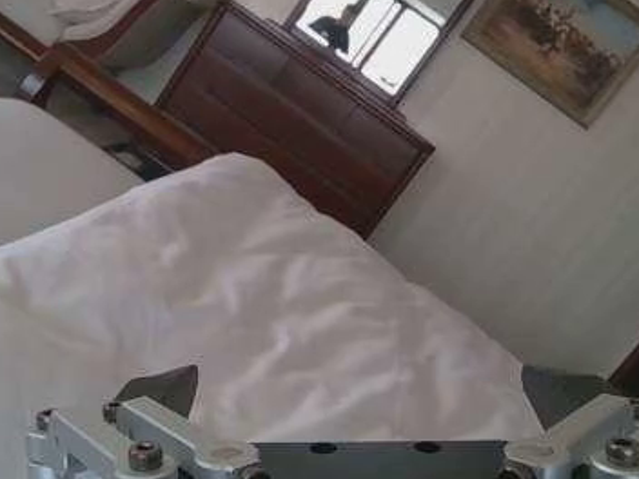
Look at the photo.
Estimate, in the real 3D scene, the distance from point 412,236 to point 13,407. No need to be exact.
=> approximately 3.34m
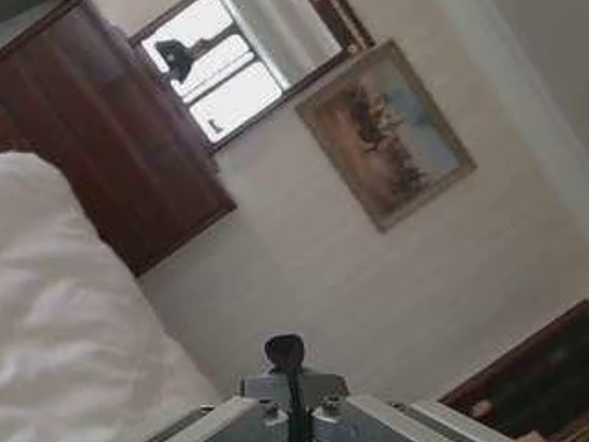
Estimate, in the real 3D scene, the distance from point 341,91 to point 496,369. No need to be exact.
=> approximately 1.67m
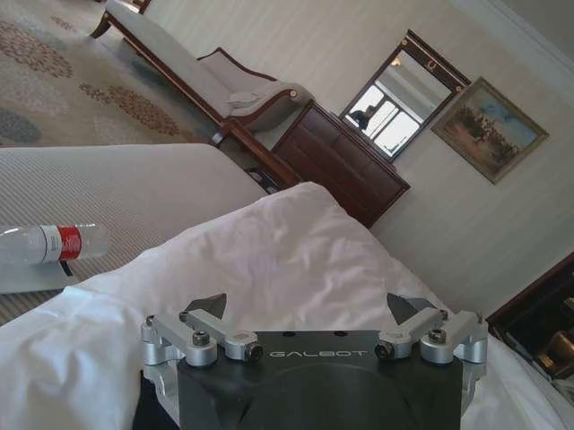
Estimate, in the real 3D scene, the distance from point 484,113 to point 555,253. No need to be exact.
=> approximately 1.48m
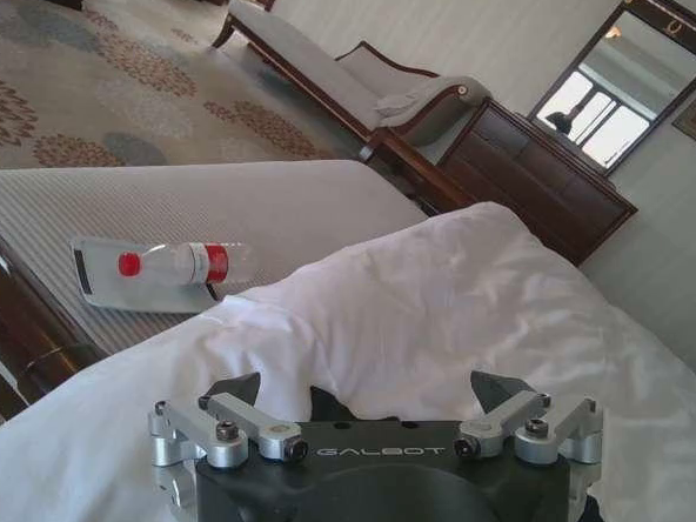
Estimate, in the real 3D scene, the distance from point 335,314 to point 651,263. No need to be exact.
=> approximately 3.43m
